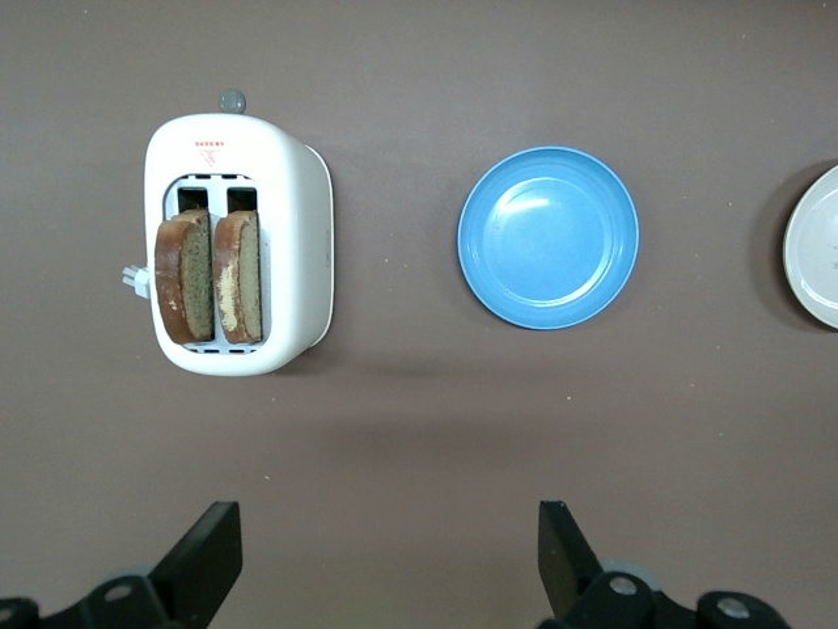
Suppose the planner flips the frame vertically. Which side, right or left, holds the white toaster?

Left

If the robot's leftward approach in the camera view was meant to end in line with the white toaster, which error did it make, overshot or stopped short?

Stopped short

